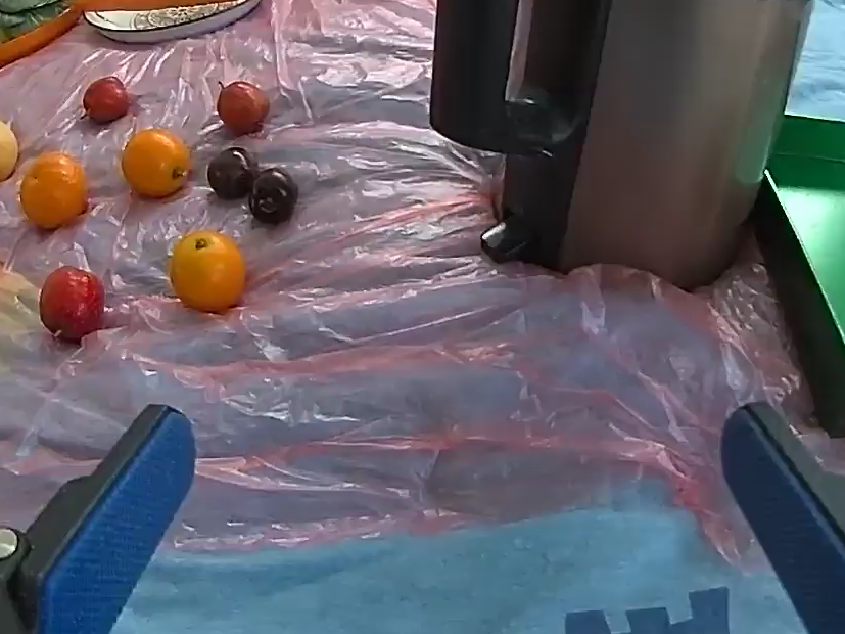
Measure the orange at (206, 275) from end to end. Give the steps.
True size ≈ 3.7 cm
Edge pixels: (206, 231), (206, 311)
Apparent size = 311 − 231 = 80 px
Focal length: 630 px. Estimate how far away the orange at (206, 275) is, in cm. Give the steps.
Distance from the camera = focal length × true size ÷ apparent size = 630 × 3.7 ÷ 80 = 29.1 cm
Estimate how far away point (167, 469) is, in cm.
9.2
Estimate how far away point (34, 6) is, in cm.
49.3
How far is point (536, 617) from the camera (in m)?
0.18
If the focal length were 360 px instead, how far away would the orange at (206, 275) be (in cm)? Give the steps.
Distance from the camera = focal length × true size ÷ apparent size = 360 × 3.7 ÷ 80 = 16.6 cm
